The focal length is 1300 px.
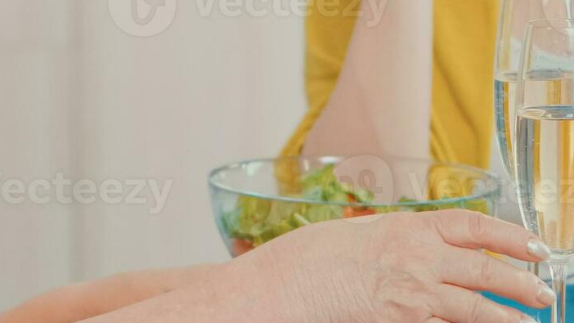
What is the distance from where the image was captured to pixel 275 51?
3403mm

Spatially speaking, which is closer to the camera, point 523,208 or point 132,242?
point 523,208

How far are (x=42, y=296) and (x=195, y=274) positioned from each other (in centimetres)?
19

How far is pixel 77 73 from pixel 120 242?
0.47m

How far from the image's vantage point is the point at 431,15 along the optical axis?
175 cm

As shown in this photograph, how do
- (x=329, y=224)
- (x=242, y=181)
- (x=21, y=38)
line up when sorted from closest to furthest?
(x=329, y=224), (x=242, y=181), (x=21, y=38)

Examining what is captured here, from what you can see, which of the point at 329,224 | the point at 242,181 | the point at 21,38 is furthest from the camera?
the point at 21,38

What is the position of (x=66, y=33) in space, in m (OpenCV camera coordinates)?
(-0.57, -0.33, 3.38)

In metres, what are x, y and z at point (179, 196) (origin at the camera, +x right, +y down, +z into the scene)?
(-0.29, 0.09, 3.46)

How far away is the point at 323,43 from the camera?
1.95 m

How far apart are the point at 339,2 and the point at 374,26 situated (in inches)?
10.9

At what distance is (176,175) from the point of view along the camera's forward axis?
3.46 m

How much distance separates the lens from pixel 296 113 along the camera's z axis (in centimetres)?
342

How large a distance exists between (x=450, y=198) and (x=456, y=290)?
45cm

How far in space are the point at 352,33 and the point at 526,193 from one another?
0.95 metres

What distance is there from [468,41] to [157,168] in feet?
5.47

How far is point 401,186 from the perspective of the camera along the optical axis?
1.36m

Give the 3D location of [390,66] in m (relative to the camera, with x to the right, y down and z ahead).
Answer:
(0.13, -0.12, 1.68)

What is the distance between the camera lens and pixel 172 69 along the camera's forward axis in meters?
3.41

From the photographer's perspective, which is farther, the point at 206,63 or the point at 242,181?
the point at 206,63

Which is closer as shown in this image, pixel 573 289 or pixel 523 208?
pixel 523 208

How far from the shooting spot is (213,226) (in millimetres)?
3469

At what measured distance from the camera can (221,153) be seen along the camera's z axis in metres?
3.45
